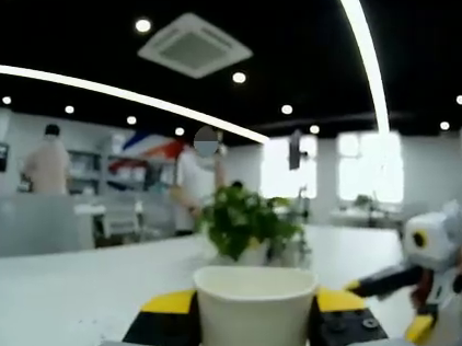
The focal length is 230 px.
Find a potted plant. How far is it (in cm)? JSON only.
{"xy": [246, 228], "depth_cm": 74.7}
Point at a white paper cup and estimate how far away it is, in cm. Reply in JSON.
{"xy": [253, 308], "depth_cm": 7.8}
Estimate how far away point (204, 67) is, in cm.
248.6
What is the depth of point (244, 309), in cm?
7.8
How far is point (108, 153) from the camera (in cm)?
462.8
